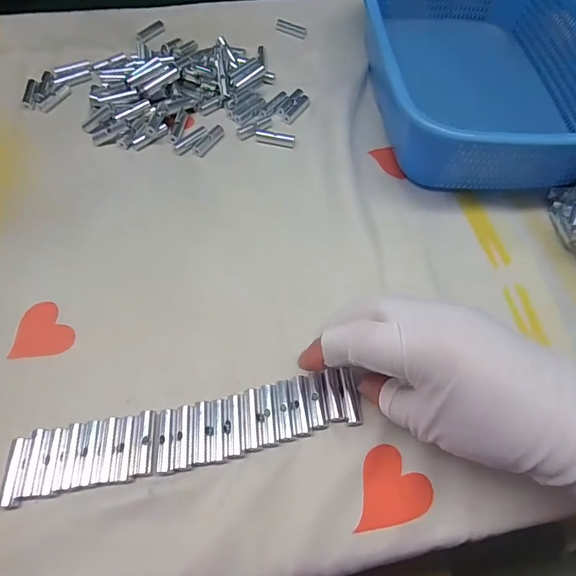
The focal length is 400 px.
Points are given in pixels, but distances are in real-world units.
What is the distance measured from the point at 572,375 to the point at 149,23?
1.621 ft

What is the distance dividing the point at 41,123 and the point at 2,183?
76 mm

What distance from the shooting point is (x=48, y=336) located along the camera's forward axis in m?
0.27

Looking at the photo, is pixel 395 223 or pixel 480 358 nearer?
pixel 480 358

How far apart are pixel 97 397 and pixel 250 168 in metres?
0.22

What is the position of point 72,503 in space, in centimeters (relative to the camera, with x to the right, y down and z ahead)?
(-11.7, 11.7, 21.9)

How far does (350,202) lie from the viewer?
1.063 feet

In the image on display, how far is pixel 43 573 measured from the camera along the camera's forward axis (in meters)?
0.21

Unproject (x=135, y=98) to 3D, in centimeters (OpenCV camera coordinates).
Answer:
(-13.8, -17.2, 36.5)

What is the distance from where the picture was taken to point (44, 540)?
213mm

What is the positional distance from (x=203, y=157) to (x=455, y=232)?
22.2 centimetres

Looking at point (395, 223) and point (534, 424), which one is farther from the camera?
point (395, 223)

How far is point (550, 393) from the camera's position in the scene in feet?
0.57

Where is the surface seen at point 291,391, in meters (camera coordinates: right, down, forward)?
(0.002, 0.064, 0.249)

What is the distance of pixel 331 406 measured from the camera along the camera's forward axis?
9.69 inches

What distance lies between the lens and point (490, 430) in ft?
0.59

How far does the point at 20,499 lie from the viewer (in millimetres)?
217

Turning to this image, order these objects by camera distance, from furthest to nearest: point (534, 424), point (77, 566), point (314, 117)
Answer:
point (314, 117)
point (77, 566)
point (534, 424)

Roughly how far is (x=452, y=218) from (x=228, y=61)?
0.863 ft

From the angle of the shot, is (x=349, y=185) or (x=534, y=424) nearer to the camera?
(x=534, y=424)

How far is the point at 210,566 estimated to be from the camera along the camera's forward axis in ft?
0.68

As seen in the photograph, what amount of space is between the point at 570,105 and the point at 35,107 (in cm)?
49.7

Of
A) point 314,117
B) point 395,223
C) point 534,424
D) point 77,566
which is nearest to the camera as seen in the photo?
point 534,424
